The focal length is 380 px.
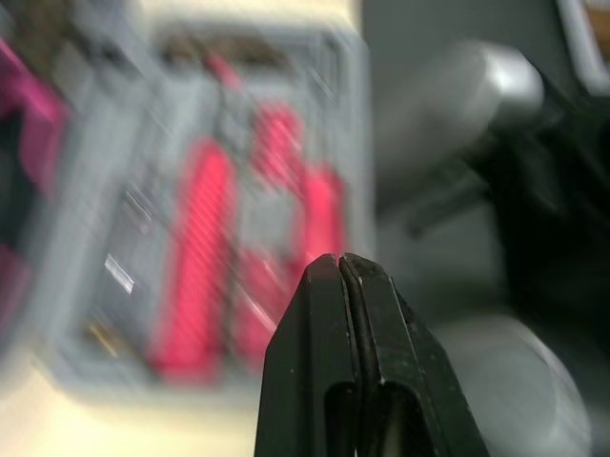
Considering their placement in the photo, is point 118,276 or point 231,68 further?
point 231,68

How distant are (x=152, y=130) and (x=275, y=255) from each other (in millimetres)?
88

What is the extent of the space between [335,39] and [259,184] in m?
0.103

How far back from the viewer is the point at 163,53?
203 mm

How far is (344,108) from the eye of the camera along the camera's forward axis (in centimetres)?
20.3

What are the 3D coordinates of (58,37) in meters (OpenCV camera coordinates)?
(-0.132, -0.102, 0.197)

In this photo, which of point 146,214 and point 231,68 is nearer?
point 146,214

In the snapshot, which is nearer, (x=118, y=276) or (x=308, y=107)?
(x=118, y=276)

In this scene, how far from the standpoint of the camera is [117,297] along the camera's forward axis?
154 mm

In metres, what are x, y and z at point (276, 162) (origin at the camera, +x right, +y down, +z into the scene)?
(-0.014, -0.033, 0.184)

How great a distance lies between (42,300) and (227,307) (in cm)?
7.0

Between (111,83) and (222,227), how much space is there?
0.096 metres

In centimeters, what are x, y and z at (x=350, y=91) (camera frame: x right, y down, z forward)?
(2.4, -7.5, 20.6)

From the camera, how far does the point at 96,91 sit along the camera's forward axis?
184 mm

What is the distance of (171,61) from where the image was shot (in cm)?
20.3

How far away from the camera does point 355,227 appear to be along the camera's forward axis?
0.590ft

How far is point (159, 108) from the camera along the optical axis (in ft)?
0.619

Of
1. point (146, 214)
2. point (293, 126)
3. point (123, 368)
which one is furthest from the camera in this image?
point (293, 126)

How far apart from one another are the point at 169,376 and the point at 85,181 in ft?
0.300

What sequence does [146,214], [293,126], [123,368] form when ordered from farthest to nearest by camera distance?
[293,126] > [146,214] > [123,368]

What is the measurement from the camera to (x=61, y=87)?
185mm

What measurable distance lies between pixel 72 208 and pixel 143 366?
0.239ft

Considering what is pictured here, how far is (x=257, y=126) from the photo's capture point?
0.192 m
